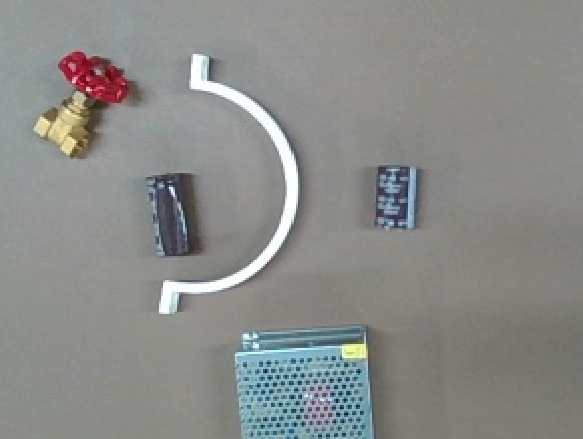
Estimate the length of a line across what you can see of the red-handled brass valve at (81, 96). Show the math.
True size ≈ 7.3 cm
Edge pixels: (49, 140), (106, 62)
Apparent size = √((106 - 49)² + (140 - 62)²) = 97 px
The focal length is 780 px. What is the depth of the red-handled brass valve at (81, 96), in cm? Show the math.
Depth = focal length × true size / apparent size = 780 × 7.3 / 97 = 58.7 cm
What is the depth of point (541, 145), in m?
0.608
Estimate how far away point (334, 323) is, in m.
0.617
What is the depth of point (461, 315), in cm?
61.7
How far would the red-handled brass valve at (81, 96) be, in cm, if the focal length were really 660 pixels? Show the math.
Depth = focal length × true size / apparent size = 660 × 7.3 / 97 = 49.7 cm
